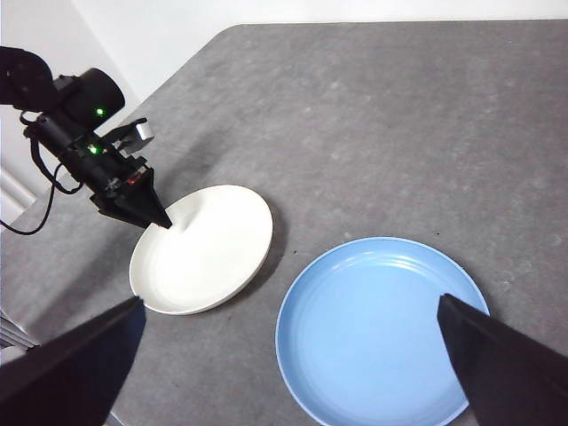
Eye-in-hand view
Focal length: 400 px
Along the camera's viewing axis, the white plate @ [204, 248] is 21.3 in out.
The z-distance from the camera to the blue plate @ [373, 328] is 15.6 in.
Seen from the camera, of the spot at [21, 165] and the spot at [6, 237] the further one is the spot at [21, 165].
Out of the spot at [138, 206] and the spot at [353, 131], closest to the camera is the spot at [138, 206].
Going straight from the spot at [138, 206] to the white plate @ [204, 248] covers 4.0 in.
